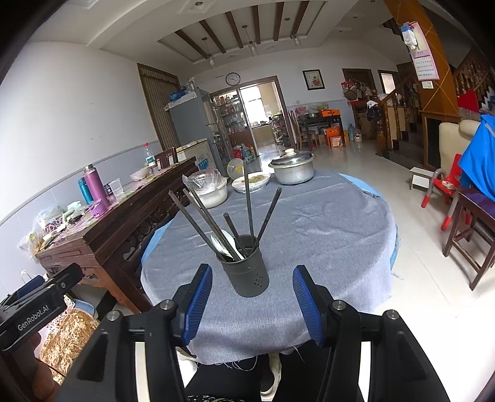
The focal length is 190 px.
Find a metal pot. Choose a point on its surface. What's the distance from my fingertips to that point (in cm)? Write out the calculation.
Where the fingertips would meet: at (252, 270), depth ≈ 12.9 cm
Metal pot: at (293, 168), depth ≈ 74.4 cm
Forward = object depth - fingertip depth = 74.4 - 12.9 = 61.5 cm
Right of the fingertips ≈ 17.1 cm
Down from the fingertips ≈ -24.1 cm
Distance = √(forward² + right² + down²) = √(61.5² + 17.1² + (-24.1)²) = 68.2 cm
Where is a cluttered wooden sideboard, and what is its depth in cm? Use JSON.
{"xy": [109, 249], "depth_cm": 47.7}
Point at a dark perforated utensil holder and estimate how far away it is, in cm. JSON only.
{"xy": [248, 275], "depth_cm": 32.2}
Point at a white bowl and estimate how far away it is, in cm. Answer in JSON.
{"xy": [238, 185], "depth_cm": 91.2}
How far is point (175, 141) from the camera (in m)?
2.946
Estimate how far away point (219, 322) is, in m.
0.312
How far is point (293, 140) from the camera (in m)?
4.566
